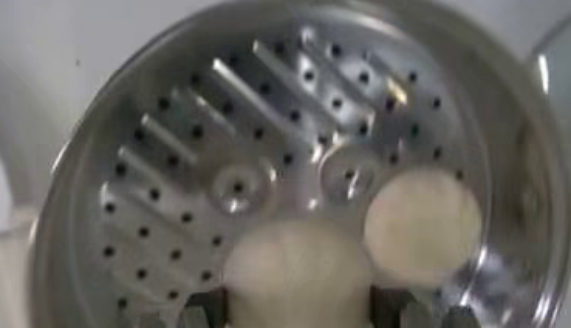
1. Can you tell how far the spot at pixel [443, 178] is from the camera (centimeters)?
33.4 cm
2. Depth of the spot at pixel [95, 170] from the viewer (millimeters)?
292 mm
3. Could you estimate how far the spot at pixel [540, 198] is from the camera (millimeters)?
303 mm
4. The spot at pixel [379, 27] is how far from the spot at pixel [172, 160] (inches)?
5.7 in
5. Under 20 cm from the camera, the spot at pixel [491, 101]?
no
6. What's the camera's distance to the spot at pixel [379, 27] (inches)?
12.0 in
